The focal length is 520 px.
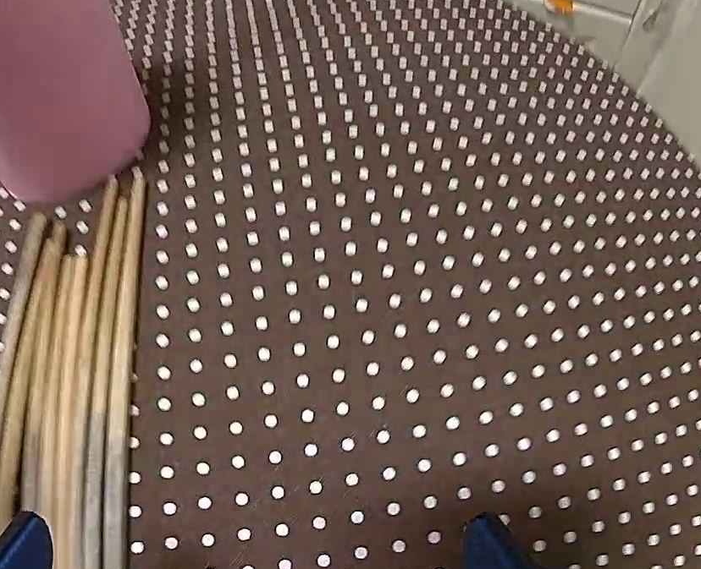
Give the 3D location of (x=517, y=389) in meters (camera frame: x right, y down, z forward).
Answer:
(0.058, 0.034, 0.170)

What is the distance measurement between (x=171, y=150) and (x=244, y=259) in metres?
0.069

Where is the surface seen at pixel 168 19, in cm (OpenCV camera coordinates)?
(-9.8, -16.2, 26.8)

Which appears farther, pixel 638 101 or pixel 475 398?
pixel 638 101

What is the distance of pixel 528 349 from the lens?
17.7cm

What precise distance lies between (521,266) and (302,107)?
117 millimetres

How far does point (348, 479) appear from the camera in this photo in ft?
0.504

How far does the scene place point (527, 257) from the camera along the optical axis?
195mm

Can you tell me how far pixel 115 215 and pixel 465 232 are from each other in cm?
13.9

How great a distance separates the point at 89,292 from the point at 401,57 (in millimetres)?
188

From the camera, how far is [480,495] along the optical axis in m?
0.153

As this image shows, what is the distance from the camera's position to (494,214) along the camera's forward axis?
20.4cm

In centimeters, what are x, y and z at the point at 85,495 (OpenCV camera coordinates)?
(-8.4, 6.7, 14.2)

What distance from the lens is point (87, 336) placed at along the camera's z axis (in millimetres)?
167

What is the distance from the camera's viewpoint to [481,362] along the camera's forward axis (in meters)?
0.174

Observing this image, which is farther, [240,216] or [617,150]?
[617,150]

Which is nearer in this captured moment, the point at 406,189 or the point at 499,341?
the point at 499,341

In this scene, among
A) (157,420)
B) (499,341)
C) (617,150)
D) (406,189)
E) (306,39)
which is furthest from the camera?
(306,39)

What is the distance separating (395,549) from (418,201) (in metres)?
0.128

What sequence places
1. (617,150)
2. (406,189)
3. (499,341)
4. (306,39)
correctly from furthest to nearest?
(306,39) → (617,150) → (406,189) → (499,341)

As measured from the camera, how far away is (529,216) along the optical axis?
0.673ft

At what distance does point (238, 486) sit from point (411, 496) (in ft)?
0.178

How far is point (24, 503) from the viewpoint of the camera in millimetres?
137
